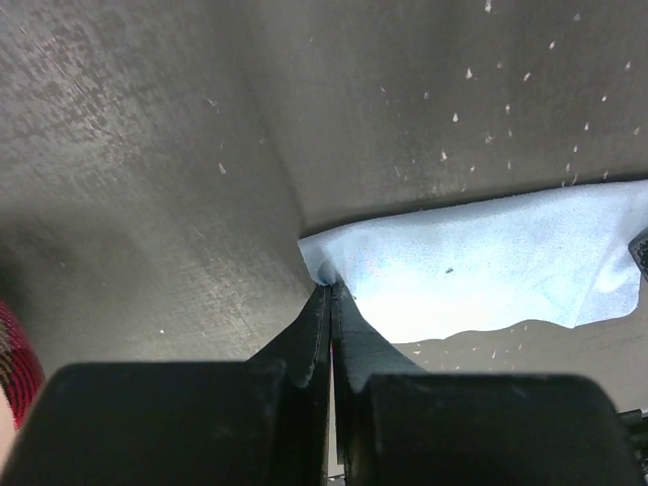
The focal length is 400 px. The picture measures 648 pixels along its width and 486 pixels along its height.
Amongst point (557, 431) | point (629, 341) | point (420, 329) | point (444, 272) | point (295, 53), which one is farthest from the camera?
point (629, 341)

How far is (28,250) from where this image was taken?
0.122 meters

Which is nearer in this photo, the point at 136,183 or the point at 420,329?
the point at 136,183

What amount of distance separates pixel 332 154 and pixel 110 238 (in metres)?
0.074

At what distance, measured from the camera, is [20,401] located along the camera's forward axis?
0.324ft

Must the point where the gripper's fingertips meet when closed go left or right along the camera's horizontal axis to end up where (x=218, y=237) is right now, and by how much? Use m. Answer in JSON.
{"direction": "left", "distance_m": 0.037}

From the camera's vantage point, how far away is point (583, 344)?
0.654 feet

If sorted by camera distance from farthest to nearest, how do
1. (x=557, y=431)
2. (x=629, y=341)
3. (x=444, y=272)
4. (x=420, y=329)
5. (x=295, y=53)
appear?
1. (x=629, y=341)
2. (x=420, y=329)
3. (x=444, y=272)
4. (x=295, y=53)
5. (x=557, y=431)

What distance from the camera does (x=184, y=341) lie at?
0.160 m

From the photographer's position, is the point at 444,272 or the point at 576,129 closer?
the point at 576,129

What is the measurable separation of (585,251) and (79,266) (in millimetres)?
180

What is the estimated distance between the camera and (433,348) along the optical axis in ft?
0.608

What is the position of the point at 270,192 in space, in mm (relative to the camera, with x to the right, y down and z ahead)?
(-17, -15, 118)

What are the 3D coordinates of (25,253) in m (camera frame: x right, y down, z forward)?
(-0.095, 0.003, 0.123)

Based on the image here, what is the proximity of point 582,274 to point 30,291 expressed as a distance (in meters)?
0.204

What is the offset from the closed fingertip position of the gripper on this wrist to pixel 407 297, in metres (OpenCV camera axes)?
(0.030, 0.002, 0.005)

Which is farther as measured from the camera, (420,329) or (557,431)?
(420,329)

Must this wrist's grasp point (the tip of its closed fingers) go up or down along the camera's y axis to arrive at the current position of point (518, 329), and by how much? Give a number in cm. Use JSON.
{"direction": "down", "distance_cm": 2.1}

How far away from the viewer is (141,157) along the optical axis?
106 mm

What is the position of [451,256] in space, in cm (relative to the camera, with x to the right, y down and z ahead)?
(4.4, 0.5, 14.2)

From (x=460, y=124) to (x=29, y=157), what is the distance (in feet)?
0.380

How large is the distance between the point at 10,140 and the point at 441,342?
0.567ft

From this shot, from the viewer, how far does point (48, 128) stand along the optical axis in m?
0.098

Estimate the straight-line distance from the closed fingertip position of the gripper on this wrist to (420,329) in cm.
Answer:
4.8

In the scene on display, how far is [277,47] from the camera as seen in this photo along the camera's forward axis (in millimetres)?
92

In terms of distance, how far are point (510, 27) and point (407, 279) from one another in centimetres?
8.6

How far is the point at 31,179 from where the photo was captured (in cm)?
10.7
